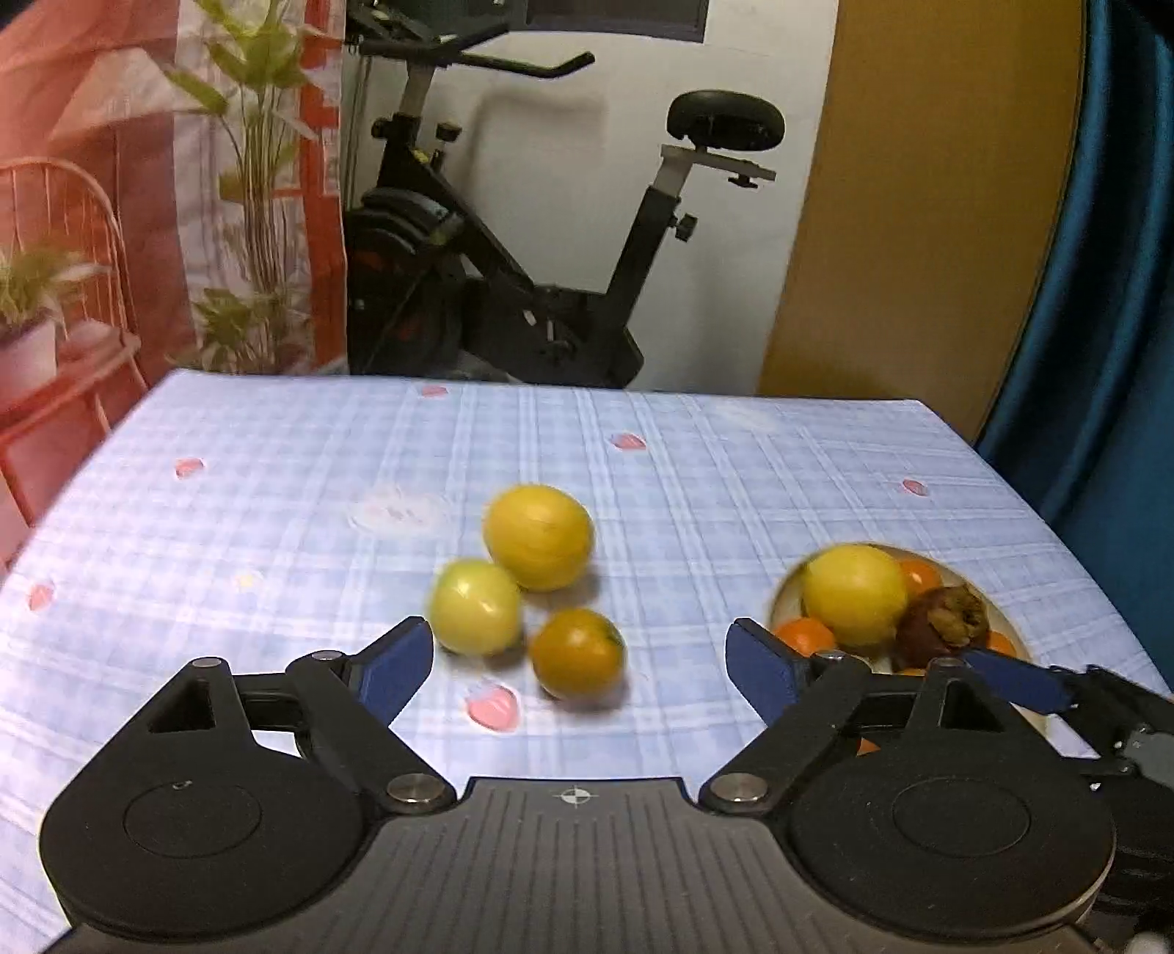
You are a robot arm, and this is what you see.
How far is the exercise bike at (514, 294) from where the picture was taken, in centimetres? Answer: Approximately 87.3 centimetres.
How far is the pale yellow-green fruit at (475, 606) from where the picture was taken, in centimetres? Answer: Approximately 24.7 centimetres.
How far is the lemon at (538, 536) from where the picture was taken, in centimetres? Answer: Approximately 27.9 centimetres.
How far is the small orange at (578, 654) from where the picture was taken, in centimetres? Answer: Approximately 23.7 centimetres.
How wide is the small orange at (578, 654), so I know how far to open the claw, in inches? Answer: Somewhere near 1.8 inches.
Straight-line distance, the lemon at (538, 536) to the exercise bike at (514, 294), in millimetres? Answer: About 698 millimetres apart.
